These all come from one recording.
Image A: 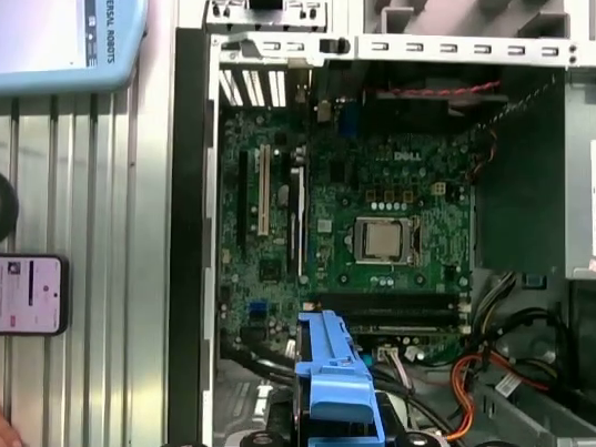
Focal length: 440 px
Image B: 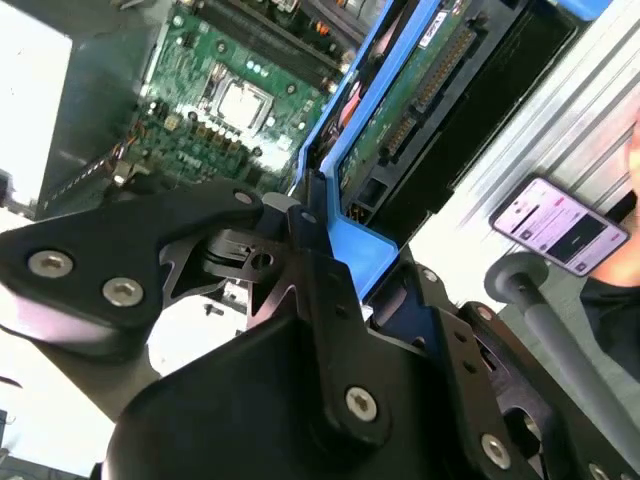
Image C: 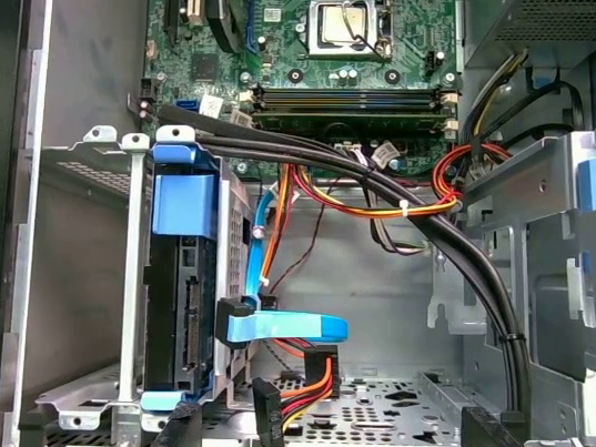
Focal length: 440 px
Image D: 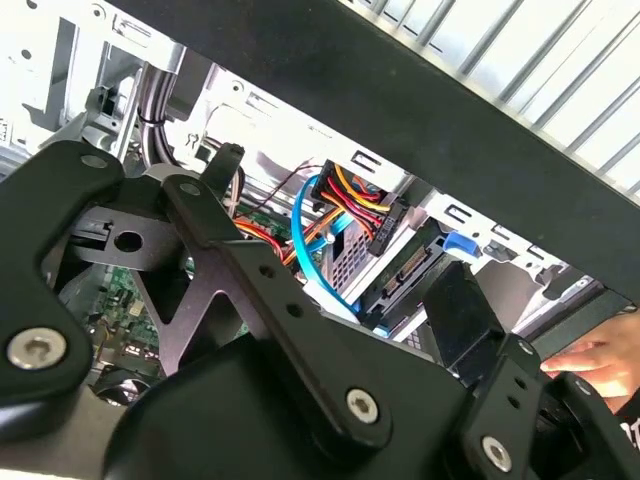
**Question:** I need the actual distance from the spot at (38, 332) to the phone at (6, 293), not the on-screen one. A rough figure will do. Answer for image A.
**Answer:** Estimated: 49 mm.

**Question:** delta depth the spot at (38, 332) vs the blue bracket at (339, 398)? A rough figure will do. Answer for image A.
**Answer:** Looks like 303 mm.

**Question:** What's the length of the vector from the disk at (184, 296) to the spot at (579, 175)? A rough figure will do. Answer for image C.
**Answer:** Somewhere around 176 mm.

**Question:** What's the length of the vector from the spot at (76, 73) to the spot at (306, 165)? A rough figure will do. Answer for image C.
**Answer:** They're about 150 mm apart.

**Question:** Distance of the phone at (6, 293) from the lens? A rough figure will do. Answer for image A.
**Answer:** Its depth is about 425 mm.

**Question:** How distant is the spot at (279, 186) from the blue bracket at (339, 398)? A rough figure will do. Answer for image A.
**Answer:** I'd say 317 mm.

